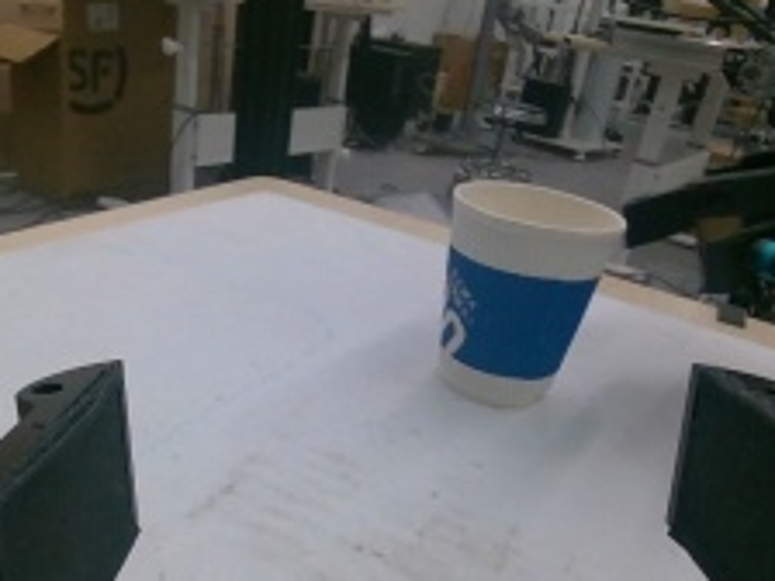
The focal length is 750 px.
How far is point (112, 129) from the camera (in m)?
2.424
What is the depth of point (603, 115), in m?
4.696
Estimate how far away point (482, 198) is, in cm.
36.3
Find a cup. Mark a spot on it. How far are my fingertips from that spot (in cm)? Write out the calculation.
Where the fingertips would meet: at (405, 441), depth ≈ 11.2 cm
Cup: at (538, 247), depth ≈ 31.6 cm
Ahead = object depth - fingertip depth = 31.6 - 11.2 = 20.4 cm
Right of the fingertips ≈ 7.5 cm
Down from the fingertips ≈ -7.0 cm
Straight-line distance = √(ahead² + right² + down²) = √(20.4² + 7.5² + (-7.0)²) = 22.8 cm
